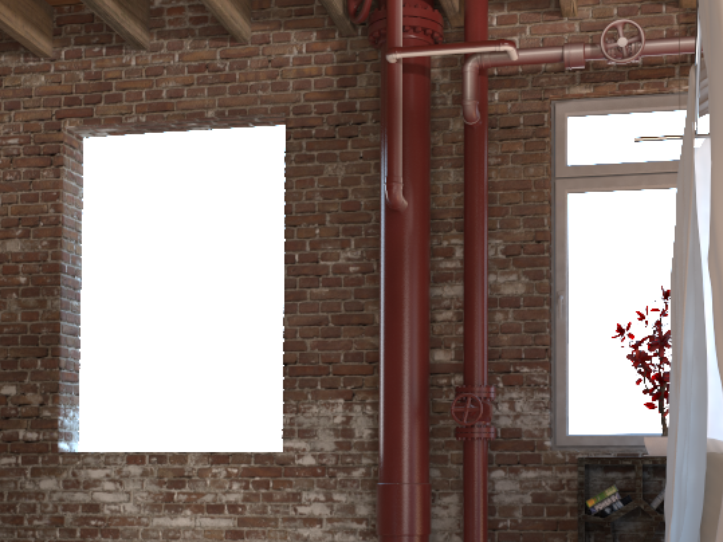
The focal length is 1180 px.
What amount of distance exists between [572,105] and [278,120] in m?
1.61

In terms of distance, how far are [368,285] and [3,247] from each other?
2130 millimetres

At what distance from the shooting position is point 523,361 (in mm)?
5949

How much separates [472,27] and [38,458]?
10.7 feet

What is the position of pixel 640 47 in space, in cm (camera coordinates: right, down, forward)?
(129, -103, 557)

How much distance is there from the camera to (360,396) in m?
6.15

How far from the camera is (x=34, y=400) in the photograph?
6.63 meters

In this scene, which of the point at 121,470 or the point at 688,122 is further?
the point at 121,470

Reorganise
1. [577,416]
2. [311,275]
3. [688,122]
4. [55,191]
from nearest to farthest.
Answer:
[688,122]
[577,416]
[311,275]
[55,191]

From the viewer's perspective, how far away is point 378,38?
6149mm

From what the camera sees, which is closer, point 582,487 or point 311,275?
point 582,487

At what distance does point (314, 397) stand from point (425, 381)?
0.69m

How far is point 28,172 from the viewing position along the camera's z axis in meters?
6.86

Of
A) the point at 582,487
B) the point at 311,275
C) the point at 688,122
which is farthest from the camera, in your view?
the point at 311,275

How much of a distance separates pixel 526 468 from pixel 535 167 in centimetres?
154

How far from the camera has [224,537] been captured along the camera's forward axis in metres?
6.22

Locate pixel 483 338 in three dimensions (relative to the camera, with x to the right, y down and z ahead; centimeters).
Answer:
(60, 33, 579)

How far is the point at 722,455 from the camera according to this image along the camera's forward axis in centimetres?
425

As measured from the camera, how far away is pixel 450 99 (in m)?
6.27

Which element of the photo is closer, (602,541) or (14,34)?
(602,541)

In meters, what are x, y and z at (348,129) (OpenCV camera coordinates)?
(-0.07, -0.74, 6.40)

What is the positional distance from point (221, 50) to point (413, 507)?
272 centimetres

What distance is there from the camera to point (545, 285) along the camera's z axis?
598 cm
